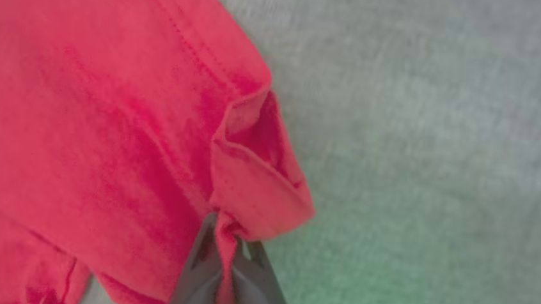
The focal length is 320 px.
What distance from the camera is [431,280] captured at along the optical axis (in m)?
0.108

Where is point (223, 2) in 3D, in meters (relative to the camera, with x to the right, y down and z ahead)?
(-0.017, -0.054, 0.114)

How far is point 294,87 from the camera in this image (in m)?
0.112

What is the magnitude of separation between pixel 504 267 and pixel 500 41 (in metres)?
0.072

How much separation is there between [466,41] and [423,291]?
0.082 meters

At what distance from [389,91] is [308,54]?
0.095ft

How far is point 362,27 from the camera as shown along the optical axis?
0.113 m

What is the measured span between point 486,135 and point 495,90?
0.014 m

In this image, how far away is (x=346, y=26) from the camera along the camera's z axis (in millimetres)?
113

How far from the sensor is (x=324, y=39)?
0.371ft

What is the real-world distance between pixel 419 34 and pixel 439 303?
0.087m

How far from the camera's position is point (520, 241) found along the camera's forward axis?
0.108 metres

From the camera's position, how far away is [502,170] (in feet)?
0.359

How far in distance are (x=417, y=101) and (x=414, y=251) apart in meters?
0.049

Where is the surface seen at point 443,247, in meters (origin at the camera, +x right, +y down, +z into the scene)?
(0.054, 0.031, 0.109)

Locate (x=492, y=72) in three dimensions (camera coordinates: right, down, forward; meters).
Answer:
(0.069, -0.025, 0.112)

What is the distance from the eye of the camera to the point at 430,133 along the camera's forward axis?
110 millimetres

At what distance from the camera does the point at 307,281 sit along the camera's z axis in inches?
4.31
